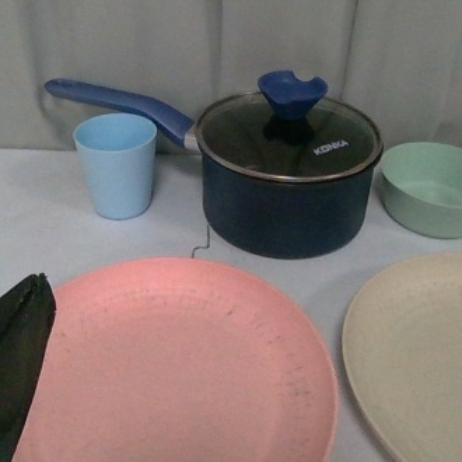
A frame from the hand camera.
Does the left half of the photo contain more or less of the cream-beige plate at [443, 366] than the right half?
Less

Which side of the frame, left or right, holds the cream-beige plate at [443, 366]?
Right

